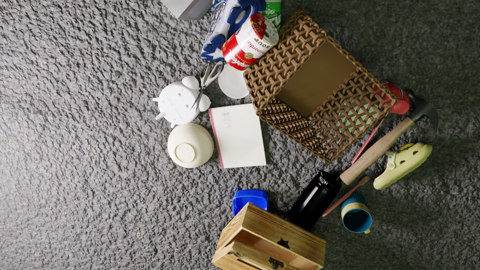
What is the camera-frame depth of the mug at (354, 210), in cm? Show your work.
Edges: (356, 192), (356, 233)
Actual size across the view: about 12.4 cm
Size in pixels = 233 - 192 = 41 px
Focal length: about 340 px
Distance = focal length * actual size / size in pixels = 340 * 12.4 / 41 = 102.8 cm
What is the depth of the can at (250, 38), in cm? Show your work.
Edges: (227, 63), (272, 22)
Actual size across the view: about 14.6 cm
Size in pixels = sqrt((272 - 227)^2 + (63 - 22)^2) = 61 px
Distance = focal length * actual size / size in pixels = 340 * 14.6 / 61 = 81.4 cm
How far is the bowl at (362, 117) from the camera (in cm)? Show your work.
Edges: (339, 132), (378, 106)
Actual size across the view: about 12.8 cm
Size in pixels = sqrt((378 - 339)^2 + (132 - 106)^2) = 47 px
Distance = focal length * actual size / size in pixels = 340 * 12.8 / 47 = 92.6 cm
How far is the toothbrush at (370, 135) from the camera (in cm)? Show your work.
Edges: (386, 113), (351, 163)
Actual size across the view: about 17.8 cm
Size in pixels = sqrt((386 - 351)^2 + (163 - 113)^2) = 61 px
Distance = focal length * actual size / size in pixels = 340 * 17.8 / 61 = 99.2 cm
